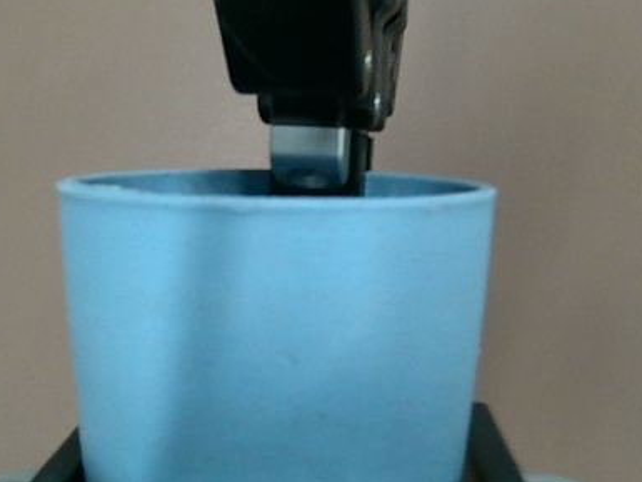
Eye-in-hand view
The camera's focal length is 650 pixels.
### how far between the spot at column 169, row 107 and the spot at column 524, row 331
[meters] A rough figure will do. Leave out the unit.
0.36

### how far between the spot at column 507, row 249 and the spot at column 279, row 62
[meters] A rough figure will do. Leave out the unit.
0.45

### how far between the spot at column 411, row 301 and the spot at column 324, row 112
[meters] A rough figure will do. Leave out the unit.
0.06

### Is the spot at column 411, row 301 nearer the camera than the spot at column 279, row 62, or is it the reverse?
spot at column 411, row 301

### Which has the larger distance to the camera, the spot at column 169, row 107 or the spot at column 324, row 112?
spot at column 169, row 107

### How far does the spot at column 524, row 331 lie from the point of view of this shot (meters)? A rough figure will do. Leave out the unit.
0.54

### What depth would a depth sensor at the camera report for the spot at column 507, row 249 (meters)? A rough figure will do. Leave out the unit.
0.55

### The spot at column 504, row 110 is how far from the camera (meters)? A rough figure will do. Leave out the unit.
0.58

